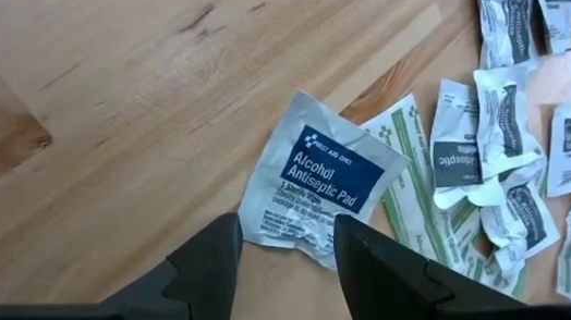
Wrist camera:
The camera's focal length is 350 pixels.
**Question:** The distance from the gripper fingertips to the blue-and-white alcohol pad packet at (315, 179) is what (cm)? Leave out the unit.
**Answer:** 2.1

